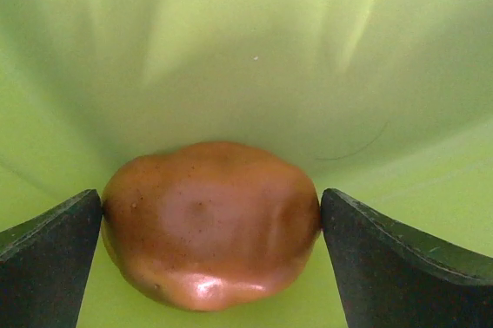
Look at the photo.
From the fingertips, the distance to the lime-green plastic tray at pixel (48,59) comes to 8 cm.
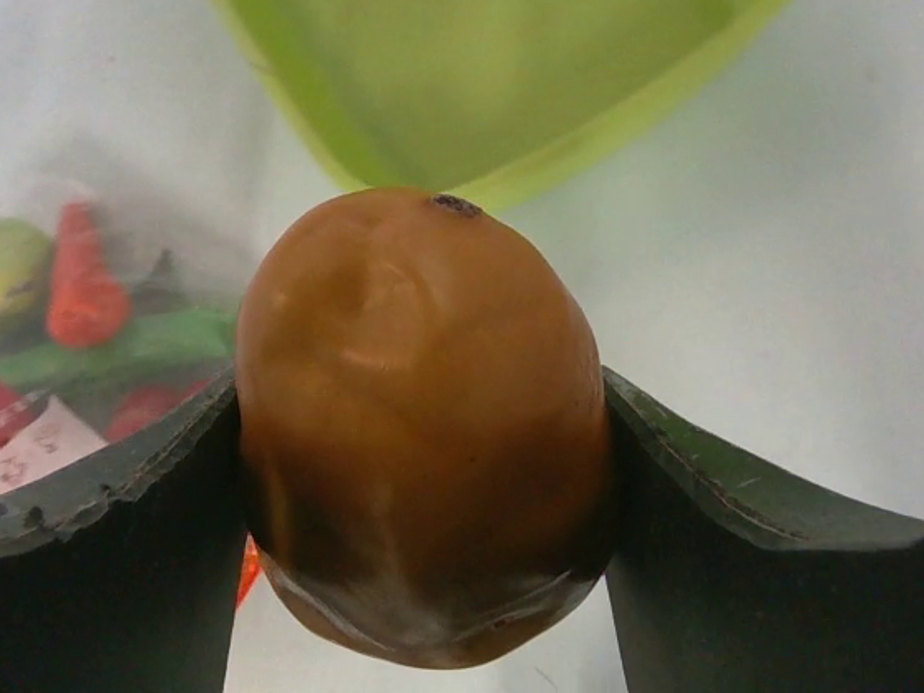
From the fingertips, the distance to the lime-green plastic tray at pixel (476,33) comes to 33 cm.
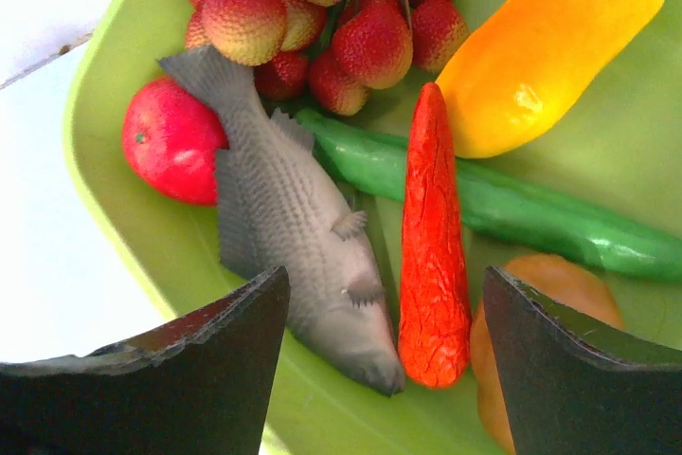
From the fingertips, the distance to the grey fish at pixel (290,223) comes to 8 cm.
